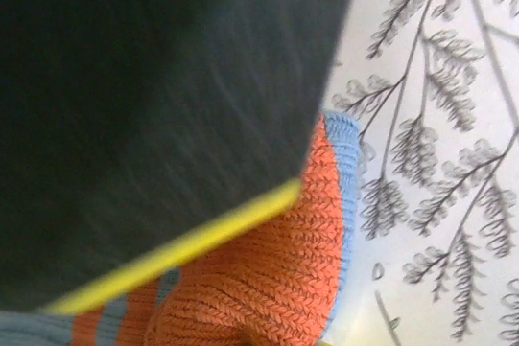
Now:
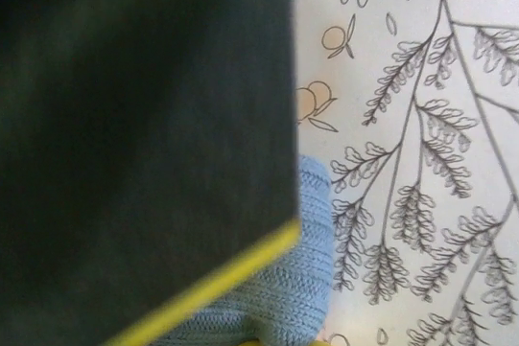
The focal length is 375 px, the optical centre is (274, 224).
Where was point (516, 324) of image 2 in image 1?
[513, 256]
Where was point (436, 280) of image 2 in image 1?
[435, 213]
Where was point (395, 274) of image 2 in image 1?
[394, 208]
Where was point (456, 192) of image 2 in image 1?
[459, 124]
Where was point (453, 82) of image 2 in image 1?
[462, 13]
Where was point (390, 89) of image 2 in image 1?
[397, 21]
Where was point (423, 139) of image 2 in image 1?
[428, 72]
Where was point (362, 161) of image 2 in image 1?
[365, 95]
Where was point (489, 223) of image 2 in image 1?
[492, 156]
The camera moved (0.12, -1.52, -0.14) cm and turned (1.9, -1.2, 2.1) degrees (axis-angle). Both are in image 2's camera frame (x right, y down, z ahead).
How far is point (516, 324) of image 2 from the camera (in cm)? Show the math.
In image 1: (513, 256)
Lens distortion: small
With the camera's turn undone = (513, 256) rotated by (-1.9, 1.2, -2.1) degrees = (526, 260)
Shift in y = 260 - 324 = -64 px
Pixels from centre = 260 - 224 = 36 px
Depth = (focal length * move down - pixels from centre * move ahead) / shift = (375 * (-1.52) - 36 * (-0.14)) / (-64) = (-570 - (-5.04)) / (-64) = -564.96 / (-64) = 8.8 cm
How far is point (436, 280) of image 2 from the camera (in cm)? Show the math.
In image 1: (435, 213)
Lens distortion: small
With the camera's turn undone = (435, 213) rotated by (-1.9, 1.2, -2.1) degrees = (444, 219)
Shift in y = 219 - 280 = -61 px
Pixels from centre = 219 - 224 = -5 px
Depth = (focal length * move down - pixels from centre * move ahead) / shift = (375 * (-1.52) - (-5) * (-0.14)) / (-61) = (-570 - 0.7) / (-61) = -570.7 / (-61) = 9.4 cm
